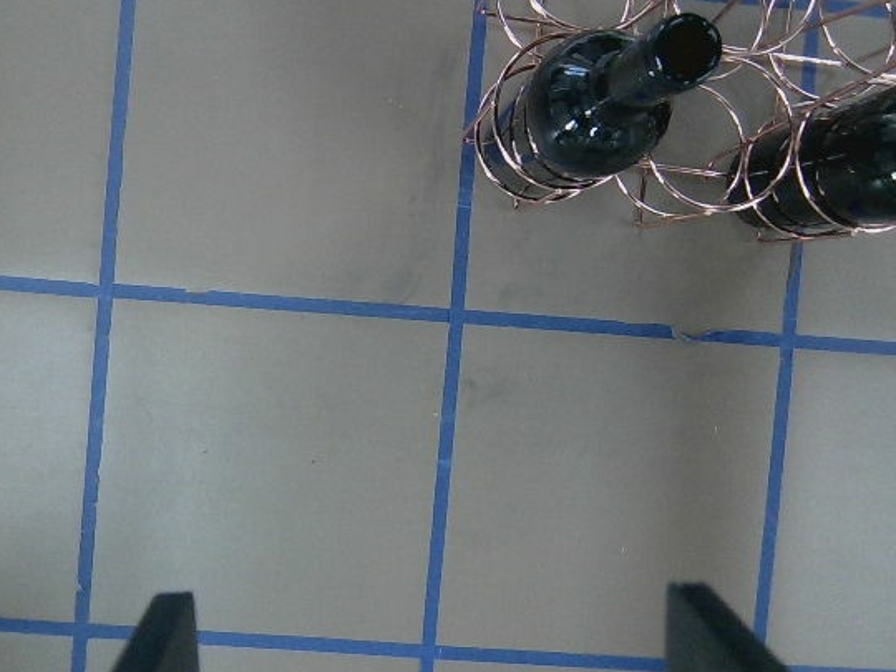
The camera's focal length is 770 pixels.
For alignment with the bottle at 591,112, is a left correction of the hand required? Reply YES or NO.
NO
Teleop check — nudging the hand 500 millimetres forward, would it still be short of the bottle at 591,112? Reply YES or NO.
NO
